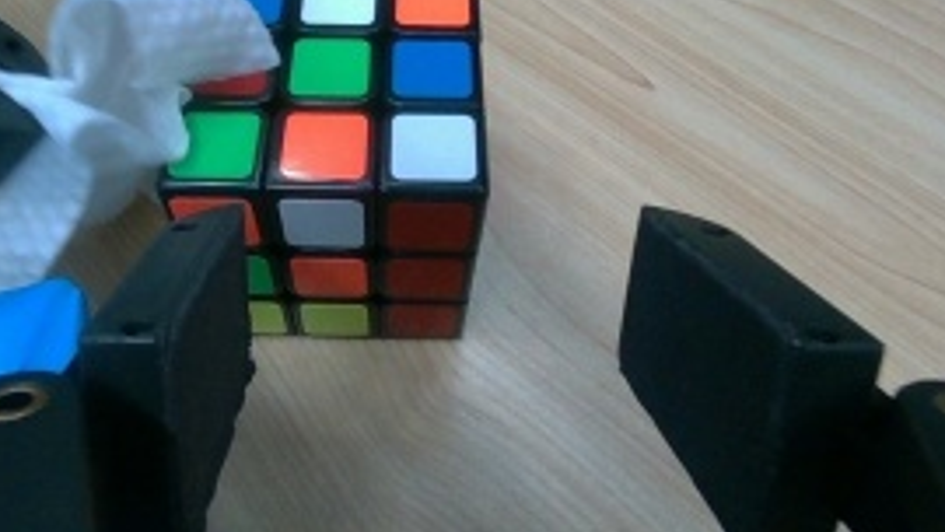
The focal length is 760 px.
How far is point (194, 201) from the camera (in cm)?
12.8
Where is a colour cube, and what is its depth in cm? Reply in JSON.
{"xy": [341, 138], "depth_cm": 13.0}
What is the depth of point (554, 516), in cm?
14.9
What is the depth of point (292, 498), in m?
0.152
